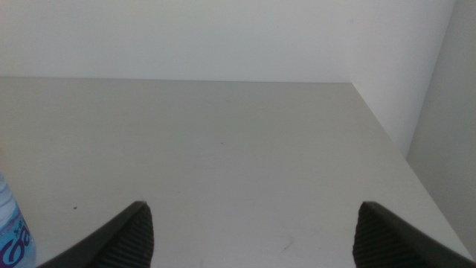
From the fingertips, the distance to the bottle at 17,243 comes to 21 cm.
